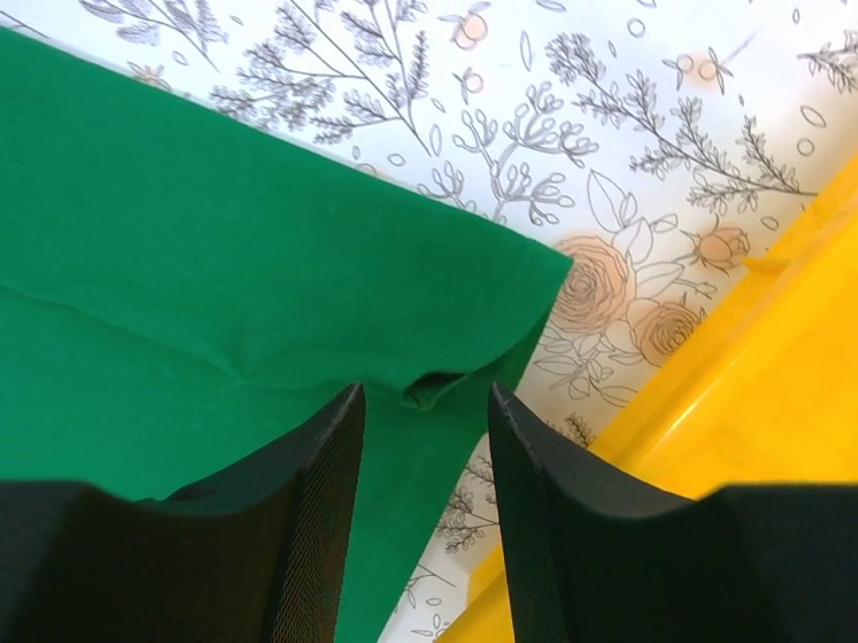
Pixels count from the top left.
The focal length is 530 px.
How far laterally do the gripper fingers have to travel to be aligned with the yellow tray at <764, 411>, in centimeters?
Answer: right 13.7 centimeters
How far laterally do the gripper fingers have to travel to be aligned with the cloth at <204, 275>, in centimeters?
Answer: left 9.0 centimeters
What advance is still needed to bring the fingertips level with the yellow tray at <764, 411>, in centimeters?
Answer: approximately 2.9 centimeters
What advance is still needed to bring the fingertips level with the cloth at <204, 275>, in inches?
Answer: approximately 2.8 inches
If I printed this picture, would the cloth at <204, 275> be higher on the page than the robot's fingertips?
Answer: yes
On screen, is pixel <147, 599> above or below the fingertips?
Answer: below
